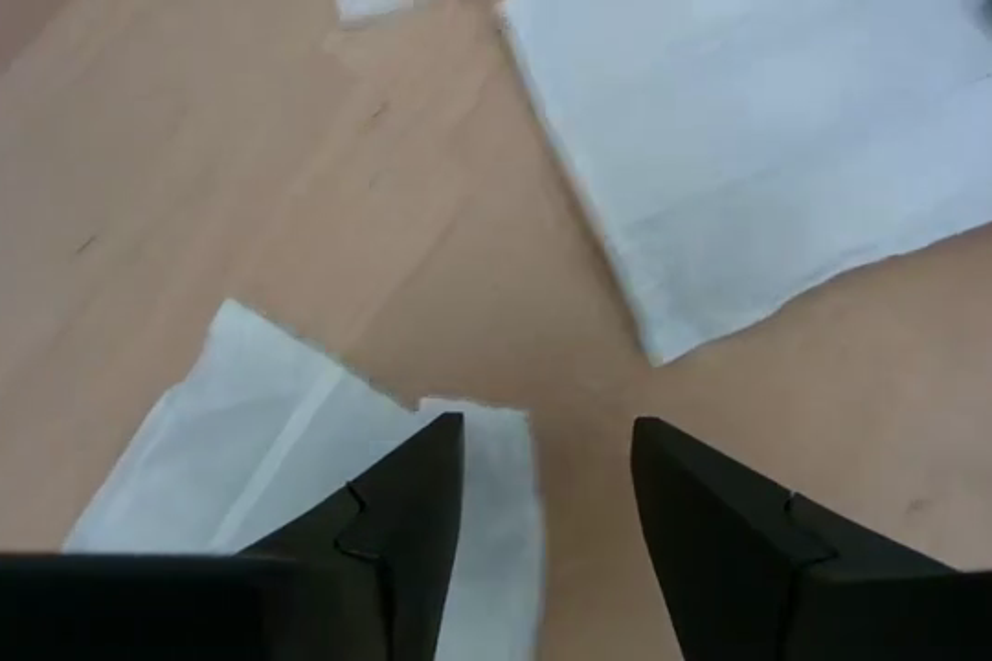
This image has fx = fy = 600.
Query: Asked which side of the larger sachet at pixel (763, 149) the small white sachet at pixel (267, 458) is on, which answer would be the truth, left or right?
Result: left
Query: For a person facing the camera, which one is on their right, the larger sachet at pixel (763, 149) or the small white sachet at pixel (267, 458)?
Result: the small white sachet
